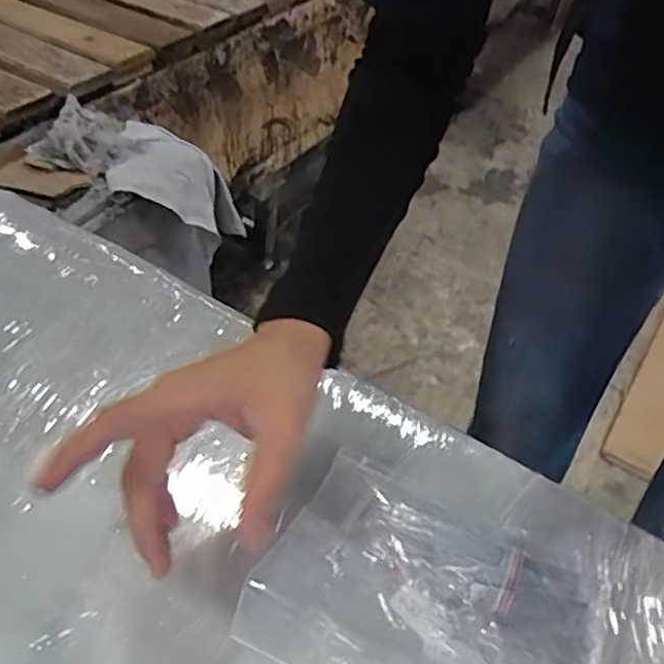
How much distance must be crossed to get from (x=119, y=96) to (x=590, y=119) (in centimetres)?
81.3

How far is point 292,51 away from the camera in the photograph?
1427 mm

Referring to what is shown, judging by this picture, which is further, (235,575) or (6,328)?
(6,328)

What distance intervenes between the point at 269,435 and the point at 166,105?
39.10 inches

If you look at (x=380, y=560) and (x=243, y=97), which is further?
(x=243, y=97)

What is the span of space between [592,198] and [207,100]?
0.92 metres

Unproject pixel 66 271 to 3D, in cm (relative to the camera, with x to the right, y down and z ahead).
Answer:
(-21.5, -4.8, 53.1)

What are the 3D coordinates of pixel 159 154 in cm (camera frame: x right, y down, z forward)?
(-24.5, -25.0, 94.3)

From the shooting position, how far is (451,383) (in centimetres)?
140.4

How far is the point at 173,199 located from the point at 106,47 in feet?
1.53

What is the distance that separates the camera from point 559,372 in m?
0.57

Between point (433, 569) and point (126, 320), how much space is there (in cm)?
29.1

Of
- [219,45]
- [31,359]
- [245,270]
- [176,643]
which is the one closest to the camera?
[176,643]

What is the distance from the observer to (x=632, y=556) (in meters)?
0.40

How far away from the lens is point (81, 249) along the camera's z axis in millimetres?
560

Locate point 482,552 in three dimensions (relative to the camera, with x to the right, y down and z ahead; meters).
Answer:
(0.086, 0.127, 0.370)

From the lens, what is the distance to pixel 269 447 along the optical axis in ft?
0.98

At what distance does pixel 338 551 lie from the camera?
0.37 m

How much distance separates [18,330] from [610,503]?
112.9cm

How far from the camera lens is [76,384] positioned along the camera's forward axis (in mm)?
449

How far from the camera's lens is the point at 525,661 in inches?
13.22

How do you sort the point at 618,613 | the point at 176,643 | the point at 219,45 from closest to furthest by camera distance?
the point at 176,643 < the point at 618,613 < the point at 219,45

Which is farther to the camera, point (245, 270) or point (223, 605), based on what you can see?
point (245, 270)
